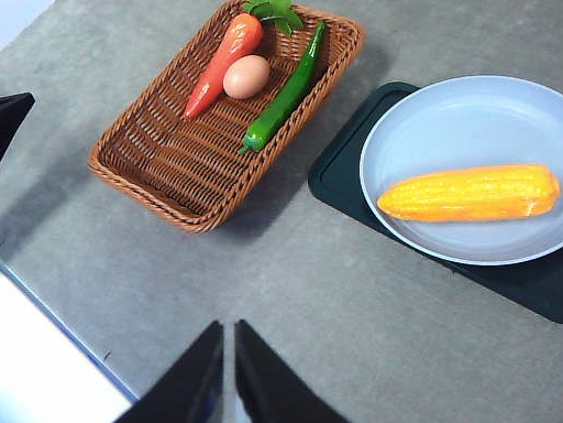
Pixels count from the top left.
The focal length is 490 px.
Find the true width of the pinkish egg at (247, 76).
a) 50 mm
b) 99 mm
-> a
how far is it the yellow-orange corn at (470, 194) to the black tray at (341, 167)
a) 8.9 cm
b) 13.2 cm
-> b
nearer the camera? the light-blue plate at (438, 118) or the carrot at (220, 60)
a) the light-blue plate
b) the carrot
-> a
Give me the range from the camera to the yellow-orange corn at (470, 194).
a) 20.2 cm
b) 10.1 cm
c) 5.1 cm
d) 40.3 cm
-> d
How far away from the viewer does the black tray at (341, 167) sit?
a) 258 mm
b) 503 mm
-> b
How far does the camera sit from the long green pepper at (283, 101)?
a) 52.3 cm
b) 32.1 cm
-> a
